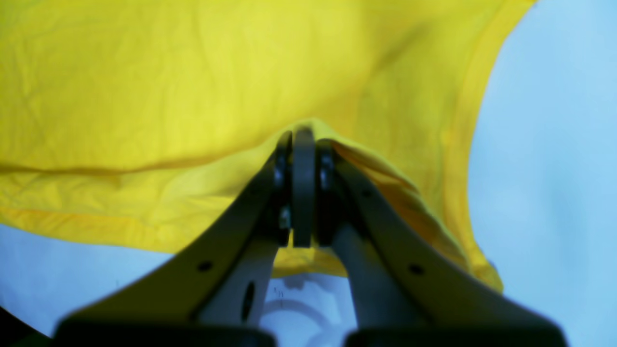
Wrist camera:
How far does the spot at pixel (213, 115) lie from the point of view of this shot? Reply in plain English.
The distance between the camera and the spot at pixel (213, 115) comes out to 23 centimetres.
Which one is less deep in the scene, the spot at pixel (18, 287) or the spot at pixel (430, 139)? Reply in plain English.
Comparing how far the spot at pixel (18, 287) and the spot at pixel (430, 139) are from the camera, the nearer is the spot at pixel (430, 139).
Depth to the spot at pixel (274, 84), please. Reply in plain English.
In this image, the depth of the spot at pixel (274, 84) is roughly 22 centimetres.
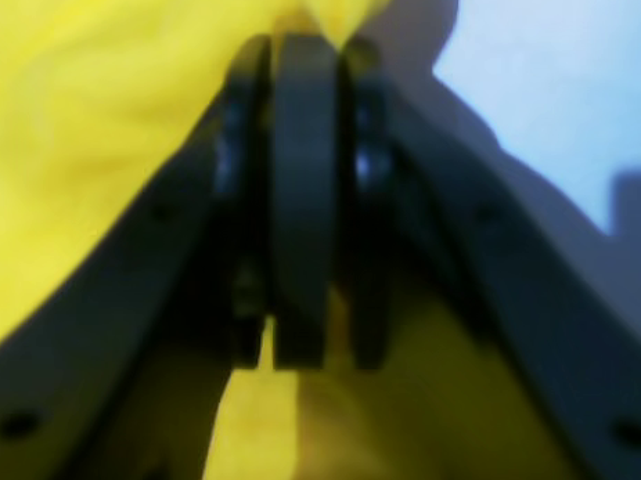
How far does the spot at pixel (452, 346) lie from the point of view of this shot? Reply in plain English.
The distance between the camera and the spot at pixel (452, 346) comes out to 8 centimetres.
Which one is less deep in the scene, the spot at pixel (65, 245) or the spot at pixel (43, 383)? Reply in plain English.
Comparing how far the spot at pixel (65, 245) and the spot at pixel (43, 383) are from the camera, the nearer is the spot at pixel (43, 383).
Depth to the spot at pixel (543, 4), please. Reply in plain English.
In this image, the depth of the spot at pixel (543, 4) is roughly 12 centimetres.
